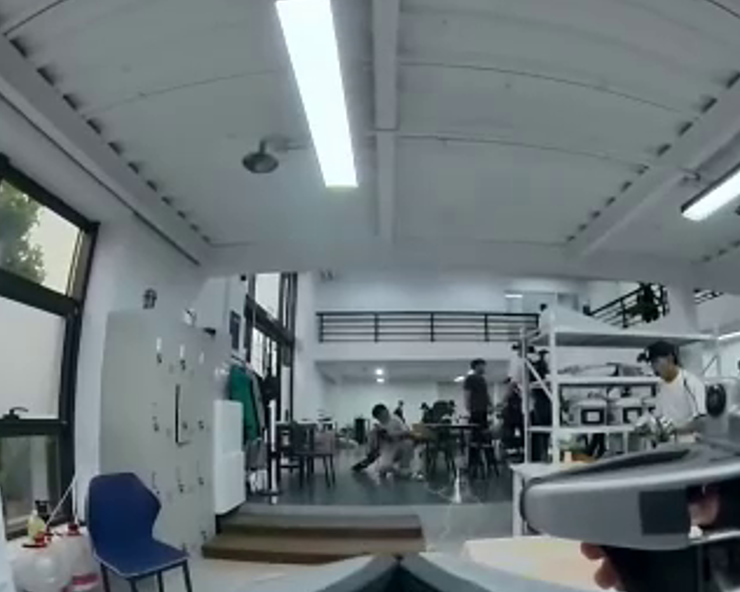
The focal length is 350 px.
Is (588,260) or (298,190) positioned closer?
(298,190)

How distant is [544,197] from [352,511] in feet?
11.11

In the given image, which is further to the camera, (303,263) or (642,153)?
(303,263)

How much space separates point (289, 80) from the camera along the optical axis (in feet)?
6.16

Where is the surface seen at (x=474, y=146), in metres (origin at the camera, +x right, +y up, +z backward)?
(0.690, 1.051, -2.389)

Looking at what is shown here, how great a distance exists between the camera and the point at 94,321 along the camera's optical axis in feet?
7.35

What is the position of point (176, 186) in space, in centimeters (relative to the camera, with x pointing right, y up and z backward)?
(-150.7, 91.7, -269.7)

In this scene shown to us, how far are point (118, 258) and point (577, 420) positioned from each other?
3.95 metres

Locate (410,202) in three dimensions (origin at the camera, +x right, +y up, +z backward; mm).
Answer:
(343, 812, -3091)

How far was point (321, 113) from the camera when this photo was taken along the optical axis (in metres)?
1.68

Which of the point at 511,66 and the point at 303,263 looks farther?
the point at 303,263

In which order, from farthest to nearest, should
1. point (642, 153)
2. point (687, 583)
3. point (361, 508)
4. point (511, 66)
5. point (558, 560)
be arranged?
point (361, 508), point (642, 153), point (511, 66), point (558, 560), point (687, 583)

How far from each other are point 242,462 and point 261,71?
3.17 metres

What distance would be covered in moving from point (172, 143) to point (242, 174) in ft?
1.81

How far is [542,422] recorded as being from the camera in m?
2.96

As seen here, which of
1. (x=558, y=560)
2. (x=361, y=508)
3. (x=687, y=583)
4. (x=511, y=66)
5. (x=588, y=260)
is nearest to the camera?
(x=687, y=583)

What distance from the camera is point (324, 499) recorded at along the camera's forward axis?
10.885 feet

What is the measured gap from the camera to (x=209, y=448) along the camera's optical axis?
264.9cm

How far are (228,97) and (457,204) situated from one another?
1.96 meters

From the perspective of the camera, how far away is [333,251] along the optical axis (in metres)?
3.65

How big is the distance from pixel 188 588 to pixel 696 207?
401.3 cm

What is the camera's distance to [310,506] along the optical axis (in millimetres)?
3060

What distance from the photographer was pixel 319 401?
4278 millimetres
